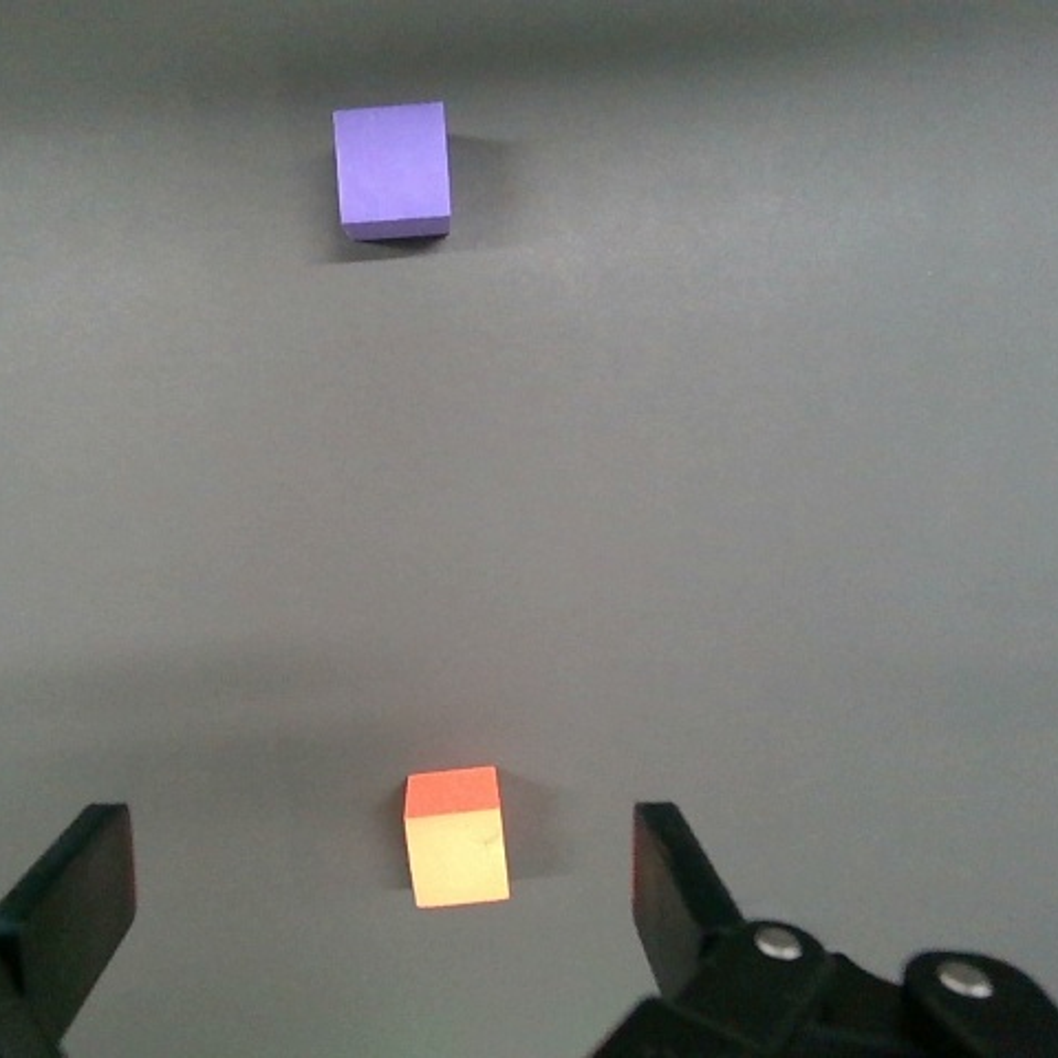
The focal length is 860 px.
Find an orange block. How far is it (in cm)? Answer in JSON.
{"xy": [452, 821], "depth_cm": 53.1}
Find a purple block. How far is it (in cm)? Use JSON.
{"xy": [395, 175], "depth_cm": 46.9}
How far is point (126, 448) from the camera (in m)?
0.56
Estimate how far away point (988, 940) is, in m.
0.60
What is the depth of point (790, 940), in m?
0.10
